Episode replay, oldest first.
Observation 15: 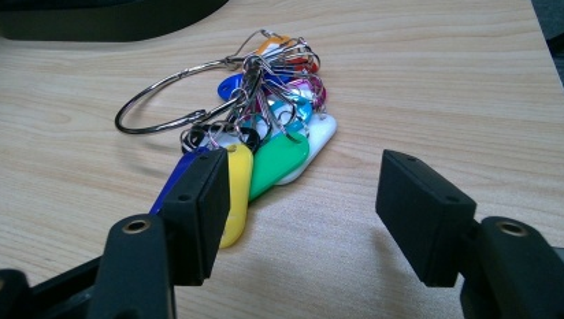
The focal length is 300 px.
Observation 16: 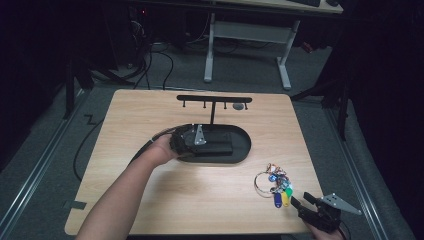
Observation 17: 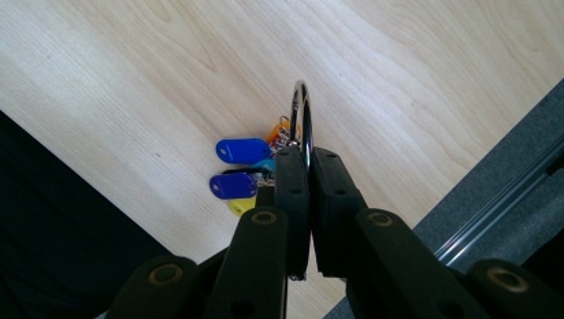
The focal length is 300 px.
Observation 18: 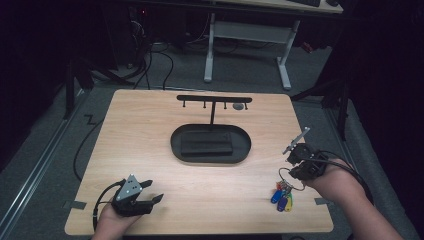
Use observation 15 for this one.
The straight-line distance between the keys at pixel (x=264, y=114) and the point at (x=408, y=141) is 0.069 m.
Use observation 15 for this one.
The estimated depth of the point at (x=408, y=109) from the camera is 0.152 m.
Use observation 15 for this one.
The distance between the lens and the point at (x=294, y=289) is 0.107 m.
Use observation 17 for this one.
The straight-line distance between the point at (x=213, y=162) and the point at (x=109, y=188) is 0.084 m.
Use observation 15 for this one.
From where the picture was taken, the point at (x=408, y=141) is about 0.139 m away.
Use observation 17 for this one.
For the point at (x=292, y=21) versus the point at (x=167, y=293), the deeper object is the point at (x=292, y=21).
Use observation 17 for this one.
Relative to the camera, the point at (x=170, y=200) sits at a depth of 0.244 m.
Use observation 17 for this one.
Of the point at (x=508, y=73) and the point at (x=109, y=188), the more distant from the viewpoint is the point at (x=508, y=73).
